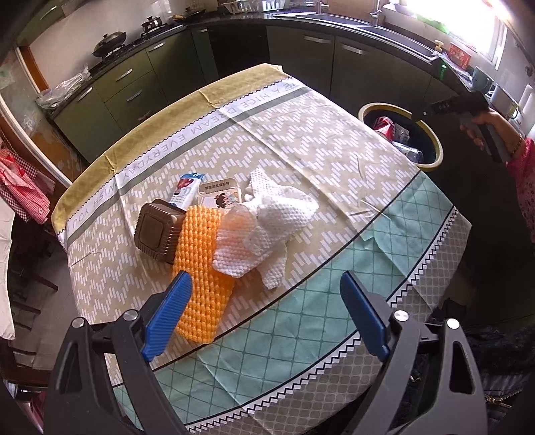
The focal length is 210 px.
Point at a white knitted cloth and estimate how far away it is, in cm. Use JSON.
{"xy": [264, 228], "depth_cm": 18.1}
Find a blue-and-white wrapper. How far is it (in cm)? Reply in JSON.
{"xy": [186, 191], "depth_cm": 24.7}
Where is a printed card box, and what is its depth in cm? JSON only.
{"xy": [219, 197], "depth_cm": 24.5}
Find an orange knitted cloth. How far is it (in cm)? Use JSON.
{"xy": [201, 268], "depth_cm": 18.3}
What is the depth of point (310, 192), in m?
0.255
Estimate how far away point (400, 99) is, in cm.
54.2
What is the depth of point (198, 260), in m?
0.186
